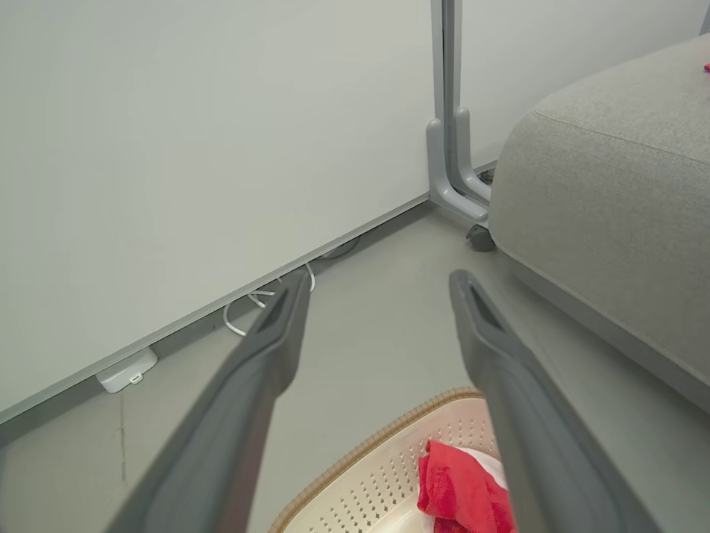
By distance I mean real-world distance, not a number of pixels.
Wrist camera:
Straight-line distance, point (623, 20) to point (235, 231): 110.4 centimetres.
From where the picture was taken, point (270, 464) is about 53.2 centimetres away.
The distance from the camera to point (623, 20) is 85.9 centimetres.
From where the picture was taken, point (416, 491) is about 44.4 centimetres away.
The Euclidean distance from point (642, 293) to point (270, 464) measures 53.2 centimetres.
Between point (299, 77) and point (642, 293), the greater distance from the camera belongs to point (299, 77).
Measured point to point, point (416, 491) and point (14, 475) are 63.3 centimetres apart.
